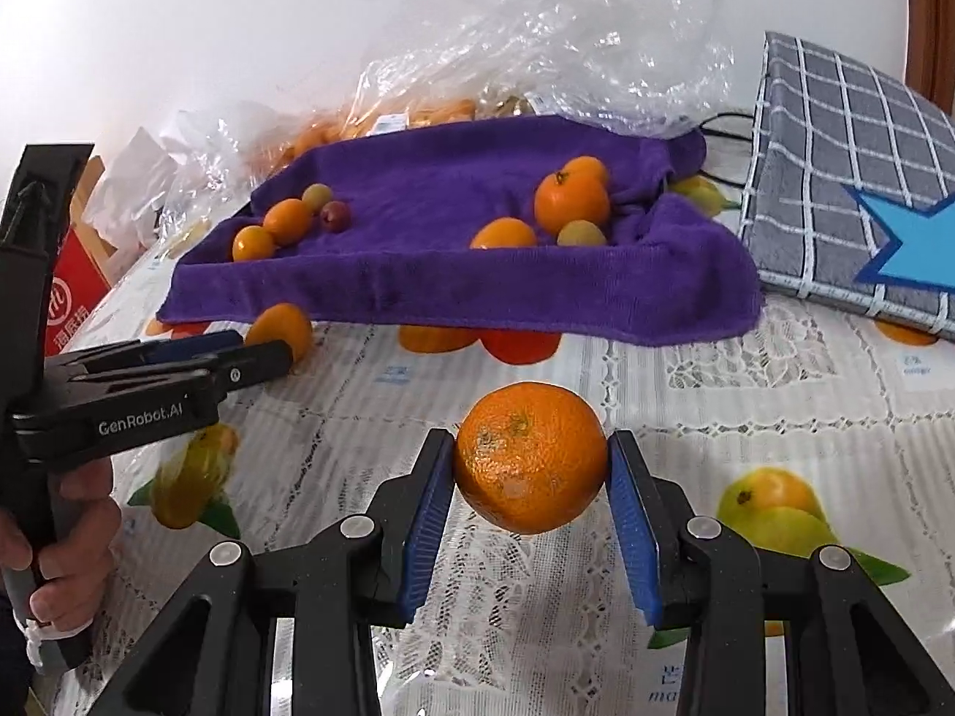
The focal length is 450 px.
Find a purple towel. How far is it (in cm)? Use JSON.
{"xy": [674, 276], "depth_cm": 17.9}
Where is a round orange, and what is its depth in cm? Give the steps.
Location: (568, 197)
Endpoints: (534, 207), (607, 194)
Span in pixels = sqrt((607 - 534)**2 + (207 - 194)**2) = 74 px
Physical span ~ 4.1 cm
Depth = focal length * physical span / span in pixels = 450 * 4.1 / 74 = 24.9 cm
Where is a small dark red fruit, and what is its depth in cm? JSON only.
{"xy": [337, 213], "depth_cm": 29.8}
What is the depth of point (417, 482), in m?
0.092
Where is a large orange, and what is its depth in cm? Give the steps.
Location: (531, 448)
Endpoints: (456, 483), (602, 432)
Span in pixels = sqrt((602 - 456)**2 + (483 - 432)**2) = 155 px
Physical span ~ 3.9 cm
Depth = focal length * physical span / span in pixels = 450 * 3.9 / 155 = 11.3 cm
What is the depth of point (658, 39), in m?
0.297
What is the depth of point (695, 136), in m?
0.294
